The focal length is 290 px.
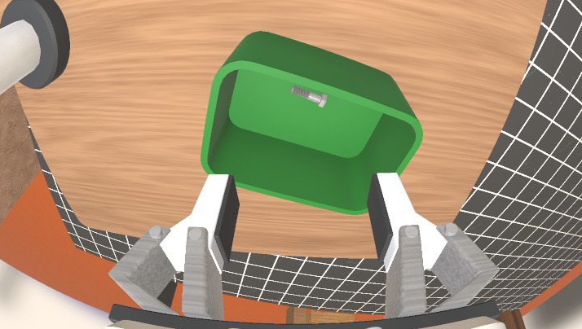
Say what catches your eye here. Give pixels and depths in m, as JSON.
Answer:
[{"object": "bolt", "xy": [310, 95], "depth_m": 0.205}, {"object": "bin", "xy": [302, 133], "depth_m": 0.234}]

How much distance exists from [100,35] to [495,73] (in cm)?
31.9

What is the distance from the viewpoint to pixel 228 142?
0.214 m

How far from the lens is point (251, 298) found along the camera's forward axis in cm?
44.3

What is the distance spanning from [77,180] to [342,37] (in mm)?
333

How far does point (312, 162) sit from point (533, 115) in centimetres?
21.6

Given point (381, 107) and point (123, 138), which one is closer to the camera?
point (381, 107)

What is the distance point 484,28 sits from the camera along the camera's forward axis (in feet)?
0.548

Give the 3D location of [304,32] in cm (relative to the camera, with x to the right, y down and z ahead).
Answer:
(0.9, -9.0, 18.5)

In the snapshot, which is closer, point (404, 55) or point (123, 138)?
point (404, 55)

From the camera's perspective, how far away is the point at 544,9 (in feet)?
0.478

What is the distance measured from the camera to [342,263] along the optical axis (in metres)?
0.360

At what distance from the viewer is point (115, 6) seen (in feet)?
0.564

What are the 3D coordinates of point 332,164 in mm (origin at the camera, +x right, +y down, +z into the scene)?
(34, 0, 235)

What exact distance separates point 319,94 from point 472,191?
0.654ft

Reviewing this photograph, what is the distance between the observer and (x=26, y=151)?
1.431ft

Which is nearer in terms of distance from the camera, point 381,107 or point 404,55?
point 381,107

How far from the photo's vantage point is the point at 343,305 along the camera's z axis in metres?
0.448
